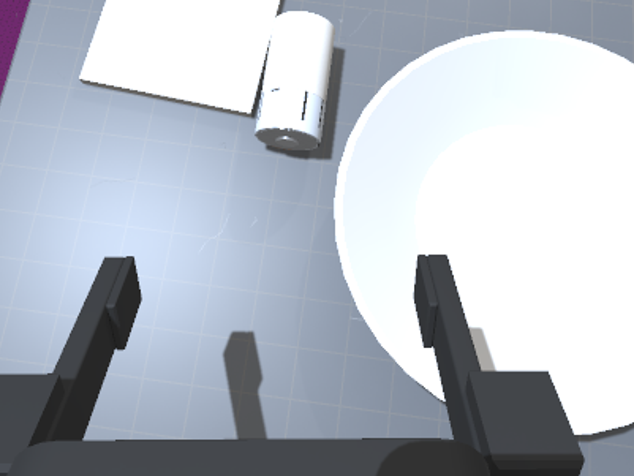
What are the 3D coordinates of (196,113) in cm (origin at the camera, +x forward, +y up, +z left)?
(25.9, 5.3, 5.0)

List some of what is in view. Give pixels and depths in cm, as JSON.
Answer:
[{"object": "tile", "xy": [187, 24], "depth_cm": 26.1}, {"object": "battery", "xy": [296, 81], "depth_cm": 23.5}, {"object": "plate", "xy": [546, 220], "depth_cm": 25.0}]

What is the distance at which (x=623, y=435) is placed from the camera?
24.0cm

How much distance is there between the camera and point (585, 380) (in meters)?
0.229

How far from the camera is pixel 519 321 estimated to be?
24.3 cm

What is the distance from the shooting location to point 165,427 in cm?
23.7

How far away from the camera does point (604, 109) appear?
0.249 m

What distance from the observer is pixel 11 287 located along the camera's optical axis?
24.5cm

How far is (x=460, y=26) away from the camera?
0.881 feet

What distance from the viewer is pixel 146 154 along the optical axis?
25.5 centimetres
